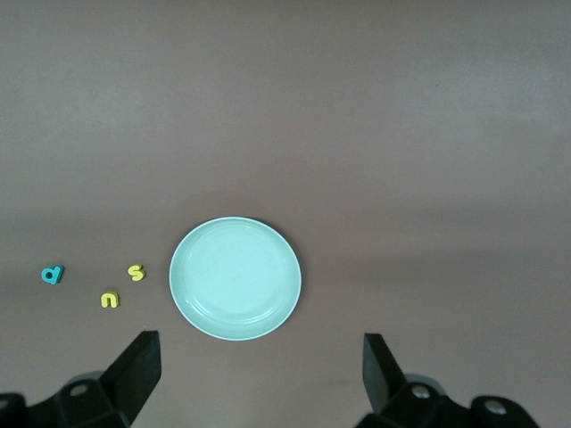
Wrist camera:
Input: Quick one: depth of the green plate at (x=235, y=277) in mm? Roughly is fine. Don't use digits.
Output: five hundred forty millimetres
Input: The green plate at (x=235, y=277) sits on which side of the fingers, left or right?
Output: left
